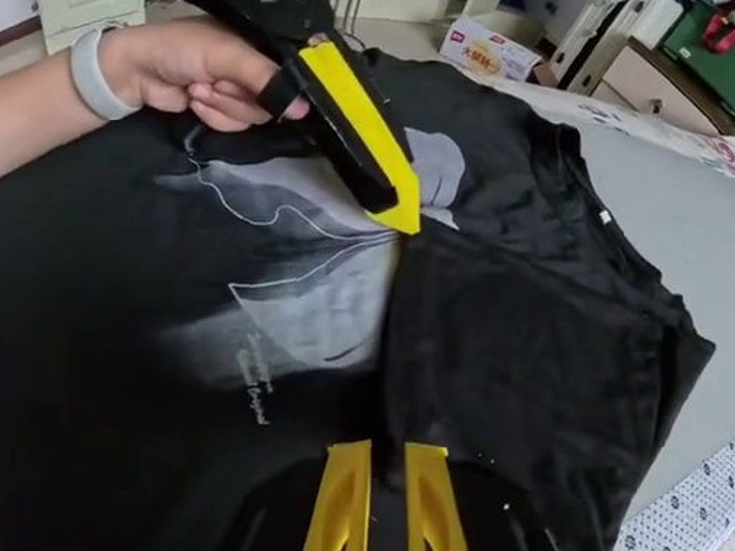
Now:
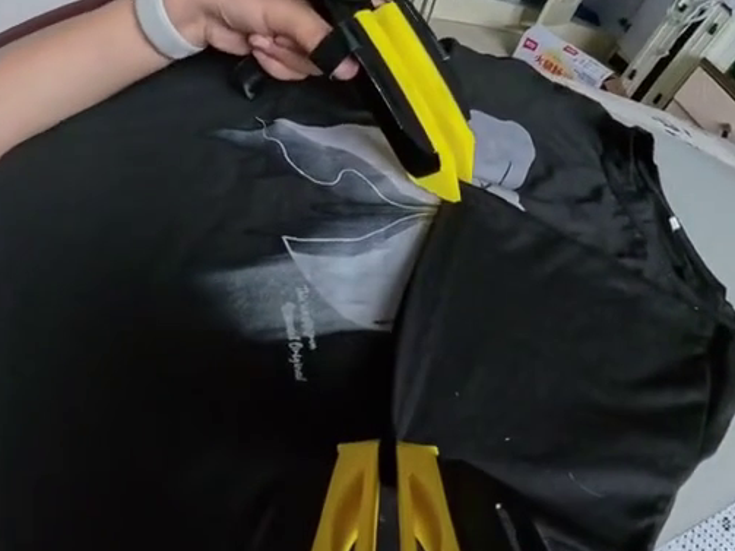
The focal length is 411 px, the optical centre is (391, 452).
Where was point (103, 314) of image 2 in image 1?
[68, 379]
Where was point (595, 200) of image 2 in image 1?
[526, 206]
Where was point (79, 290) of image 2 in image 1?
[42, 356]
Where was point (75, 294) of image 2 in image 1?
[38, 361]
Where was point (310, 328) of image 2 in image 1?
[265, 372]
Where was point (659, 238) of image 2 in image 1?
[591, 235]
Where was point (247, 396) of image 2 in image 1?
[215, 445]
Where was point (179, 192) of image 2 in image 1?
[124, 247]
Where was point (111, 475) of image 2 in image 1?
[100, 533]
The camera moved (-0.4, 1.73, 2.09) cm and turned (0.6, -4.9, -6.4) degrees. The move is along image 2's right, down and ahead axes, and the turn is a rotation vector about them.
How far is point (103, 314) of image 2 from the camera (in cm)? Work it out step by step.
Match in image 1: (68, 379)
Lens distortion: too large to triangulate
Depth ~ 19.4 cm
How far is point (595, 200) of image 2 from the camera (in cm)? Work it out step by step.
Match in image 1: (526, 206)
Lens distortion: too large to triangulate
Depth ~ 30.6 cm
